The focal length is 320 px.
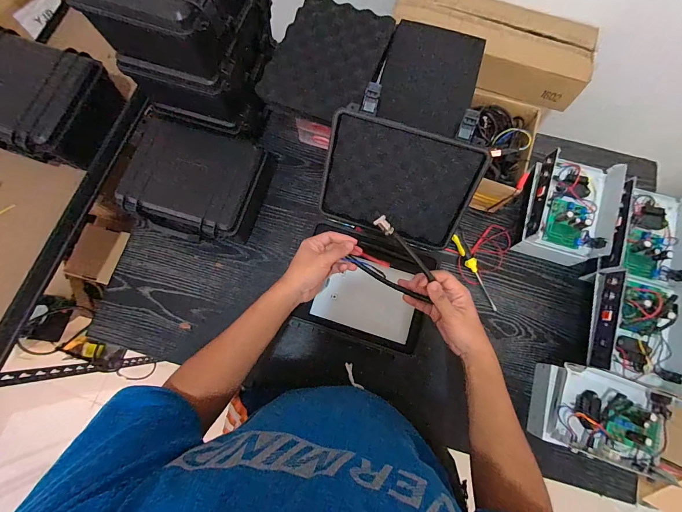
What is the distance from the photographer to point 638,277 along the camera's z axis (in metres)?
0.682

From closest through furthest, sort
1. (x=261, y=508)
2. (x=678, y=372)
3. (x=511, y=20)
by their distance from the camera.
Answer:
(x=261, y=508) < (x=678, y=372) < (x=511, y=20)

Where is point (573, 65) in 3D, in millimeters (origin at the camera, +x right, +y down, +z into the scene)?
(644, -527, 893)

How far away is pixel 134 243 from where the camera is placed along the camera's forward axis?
0.759 m

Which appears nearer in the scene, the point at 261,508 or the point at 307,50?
the point at 261,508

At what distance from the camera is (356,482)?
29.0 centimetres

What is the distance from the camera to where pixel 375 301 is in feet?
2.222

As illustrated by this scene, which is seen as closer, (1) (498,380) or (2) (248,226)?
(1) (498,380)

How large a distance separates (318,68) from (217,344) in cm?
53.3

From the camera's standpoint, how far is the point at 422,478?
33.7 centimetres

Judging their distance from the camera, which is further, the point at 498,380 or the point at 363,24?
the point at 363,24

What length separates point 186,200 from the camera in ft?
2.378

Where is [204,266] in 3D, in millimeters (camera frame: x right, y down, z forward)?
(-320, 25, 757)

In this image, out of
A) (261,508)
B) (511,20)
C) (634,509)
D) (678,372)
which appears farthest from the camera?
(634,509)

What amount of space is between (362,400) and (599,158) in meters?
0.851

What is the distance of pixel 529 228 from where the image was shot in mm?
698

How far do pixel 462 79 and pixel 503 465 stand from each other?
0.666 m

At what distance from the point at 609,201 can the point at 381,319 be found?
0.547 m

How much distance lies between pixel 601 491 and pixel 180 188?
42.77 inches

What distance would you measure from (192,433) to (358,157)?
1.673 ft

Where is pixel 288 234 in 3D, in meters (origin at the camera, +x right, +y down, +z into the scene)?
(-0.128, -0.053, 0.781)

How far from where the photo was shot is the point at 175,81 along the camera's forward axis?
0.637 metres

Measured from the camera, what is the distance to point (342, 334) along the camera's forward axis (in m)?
0.664
